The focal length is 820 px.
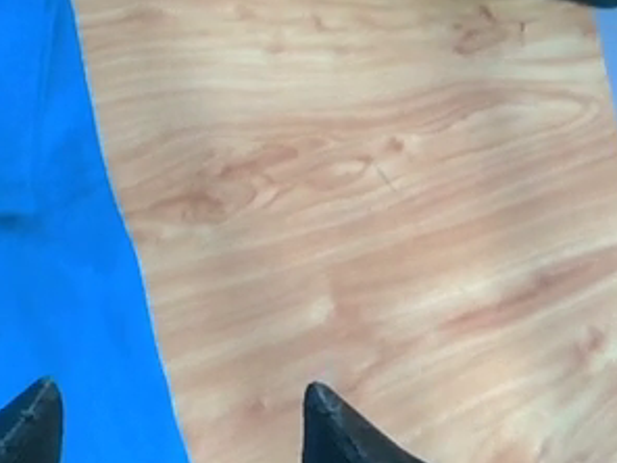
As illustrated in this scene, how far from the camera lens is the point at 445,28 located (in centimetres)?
53.7

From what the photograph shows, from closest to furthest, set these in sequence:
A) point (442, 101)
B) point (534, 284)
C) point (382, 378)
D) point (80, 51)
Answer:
point (80, 51)
point (382, 378)
point (442, 101)
point (534, 284)

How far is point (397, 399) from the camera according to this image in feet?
1.498

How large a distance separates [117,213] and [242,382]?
103 mm

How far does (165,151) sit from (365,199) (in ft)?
0.434

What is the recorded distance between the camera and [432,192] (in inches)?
19.82

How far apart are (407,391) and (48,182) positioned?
9.43 inches

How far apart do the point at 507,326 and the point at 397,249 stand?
0.361 ft

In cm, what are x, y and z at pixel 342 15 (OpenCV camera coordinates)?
(1.7, -12.0, 47.2)

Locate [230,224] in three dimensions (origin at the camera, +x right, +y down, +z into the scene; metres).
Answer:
(-0.038, -0.003, 0.394)

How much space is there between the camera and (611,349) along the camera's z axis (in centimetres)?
62.0

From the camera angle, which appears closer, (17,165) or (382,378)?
(17,165)

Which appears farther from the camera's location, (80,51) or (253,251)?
(253,251)

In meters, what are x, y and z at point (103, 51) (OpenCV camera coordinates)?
(-0.091, -0.080, 0.358)

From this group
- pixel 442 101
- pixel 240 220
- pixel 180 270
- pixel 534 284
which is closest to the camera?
pixel 180 270

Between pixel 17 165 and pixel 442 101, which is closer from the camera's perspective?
pixel 17 165

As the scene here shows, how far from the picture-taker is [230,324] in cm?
38.4

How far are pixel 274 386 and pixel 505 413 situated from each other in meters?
0.190

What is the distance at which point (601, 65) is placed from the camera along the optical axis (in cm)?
66.7

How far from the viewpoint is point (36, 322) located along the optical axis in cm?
30.8

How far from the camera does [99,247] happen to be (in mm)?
334

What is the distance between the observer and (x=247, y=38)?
16.52 inches

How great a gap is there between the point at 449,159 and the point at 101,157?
24.7 centimetres
